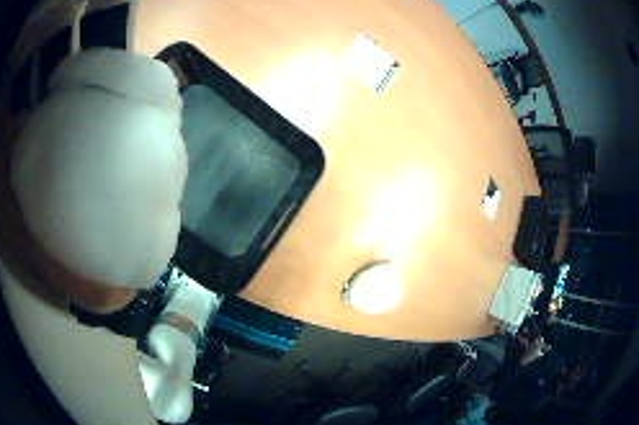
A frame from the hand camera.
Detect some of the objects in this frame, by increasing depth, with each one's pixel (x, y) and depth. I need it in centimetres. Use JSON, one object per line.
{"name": "white round object", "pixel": [377, 287], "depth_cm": 40.1}
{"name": "white paper card", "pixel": [372, 65], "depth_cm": 50.8}
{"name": "white paper card", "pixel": [490, 202], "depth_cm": 74.1}

